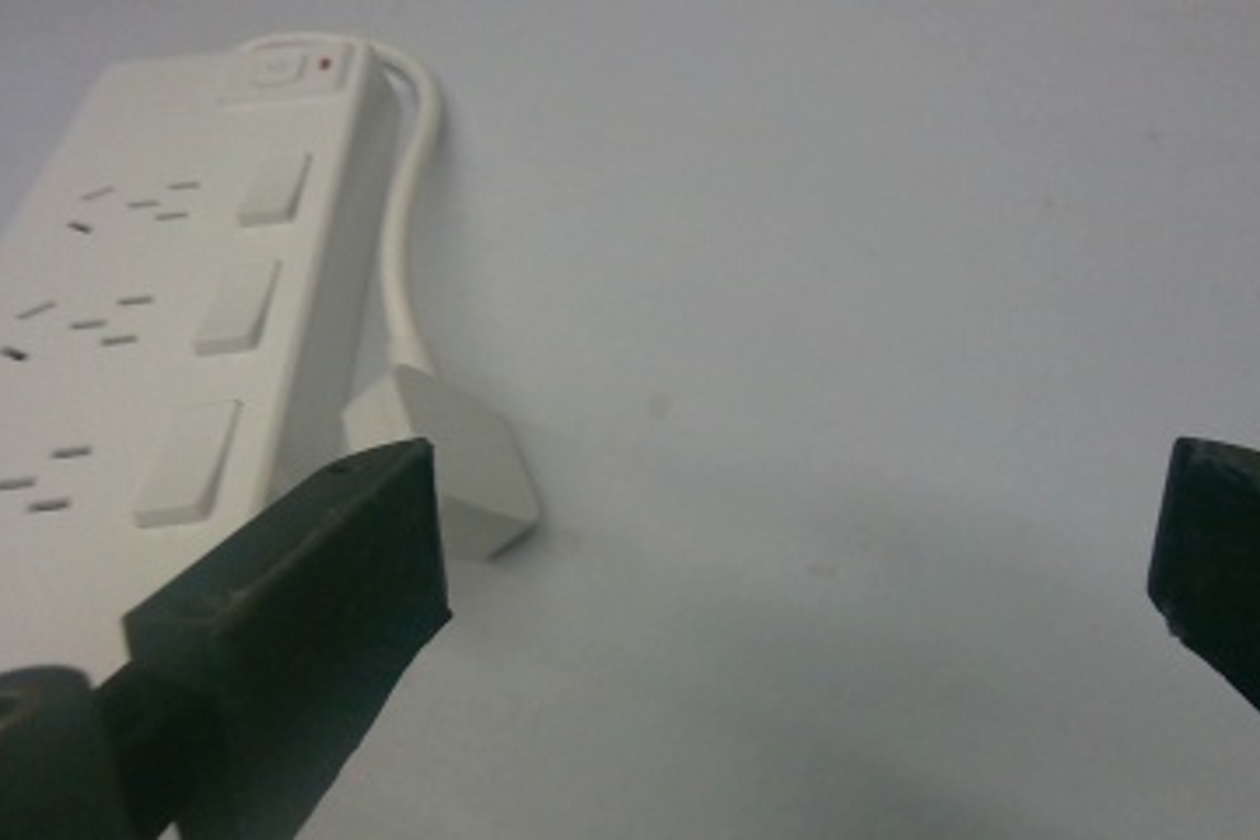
farther from camera (the plug vs the power strip):
The power strip
est. length of the power switch near (176, 498):
28 mm
the power switch near (176, 498) camera range:
151 mm
